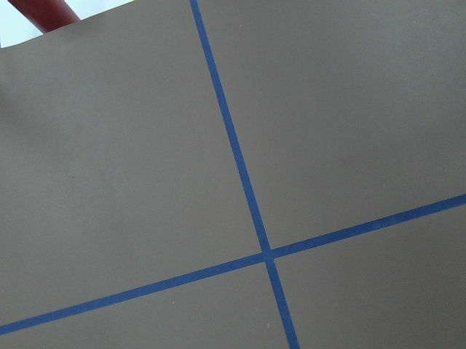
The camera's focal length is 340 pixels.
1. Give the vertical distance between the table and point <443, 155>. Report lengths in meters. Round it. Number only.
0.00
